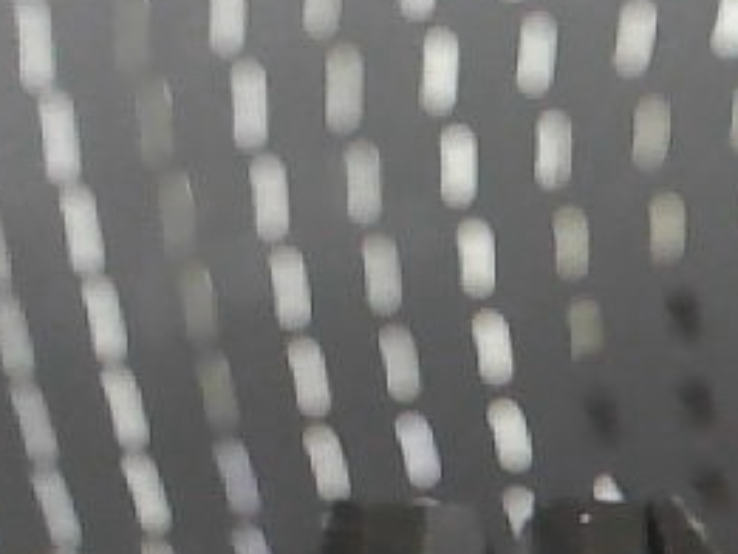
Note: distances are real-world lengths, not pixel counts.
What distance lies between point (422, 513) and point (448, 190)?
0.133m

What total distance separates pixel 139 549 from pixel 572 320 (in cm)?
8.9

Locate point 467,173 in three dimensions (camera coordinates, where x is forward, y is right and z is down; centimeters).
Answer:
(23.5, 1.7, -1.7)

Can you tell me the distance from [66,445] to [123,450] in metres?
0.010

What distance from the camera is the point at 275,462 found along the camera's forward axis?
0.830 feet

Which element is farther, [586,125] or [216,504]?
[216,504]

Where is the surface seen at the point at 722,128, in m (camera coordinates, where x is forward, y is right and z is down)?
(0.226, 0.058, -0.024)

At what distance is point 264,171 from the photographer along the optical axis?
24.0cm

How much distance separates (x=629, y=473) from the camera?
0.800 ft

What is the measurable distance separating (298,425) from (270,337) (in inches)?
0.66

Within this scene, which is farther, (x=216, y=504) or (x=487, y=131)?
(x=216, y=504)

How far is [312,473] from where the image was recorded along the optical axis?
0.828 ft

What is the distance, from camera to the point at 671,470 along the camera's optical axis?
0.242m

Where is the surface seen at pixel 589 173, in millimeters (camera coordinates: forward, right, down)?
(231, 37, -17)

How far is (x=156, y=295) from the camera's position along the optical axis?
24.8cm

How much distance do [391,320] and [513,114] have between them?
0.137 feet

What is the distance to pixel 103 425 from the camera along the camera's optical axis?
0.256 m

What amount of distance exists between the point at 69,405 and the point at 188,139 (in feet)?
0.175

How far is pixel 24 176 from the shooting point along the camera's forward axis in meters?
0.246

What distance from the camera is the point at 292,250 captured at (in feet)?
0.796
